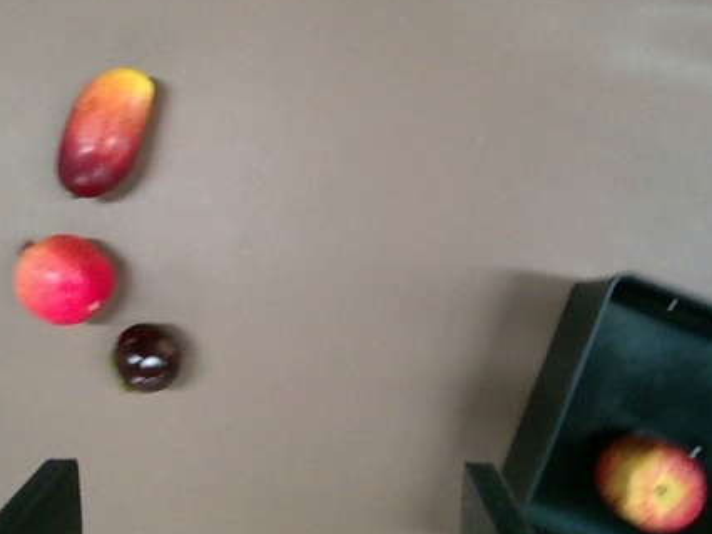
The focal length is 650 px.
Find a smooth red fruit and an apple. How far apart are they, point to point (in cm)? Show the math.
Smooth red fruit: pixel (111, 110), depth: about 54.5 cm
Apple: pixel (652, 484), depth: about 50.0 cm
Offset across the image: about 52.8 cm
Depth offset = 54.5 - 50.0 = 4.5 cm
Straight-line distance = sqrt(offset across the image^2 + depth offset^2) = sqrt(52.8^2 + 4.5^2) = 53.0 cm
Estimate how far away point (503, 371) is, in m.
0.577
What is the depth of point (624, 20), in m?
0.564
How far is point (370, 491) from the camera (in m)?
0.587
